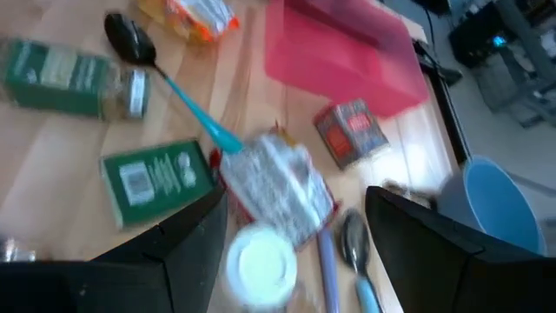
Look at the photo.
hmm, the smooth turquoise plastic handle at (224, 139)... left of my hand or right?
left
Estimate the distance from the camera to the smooth turquoise plastic handle at (224, 139). (in metres) Digits only.
0.285
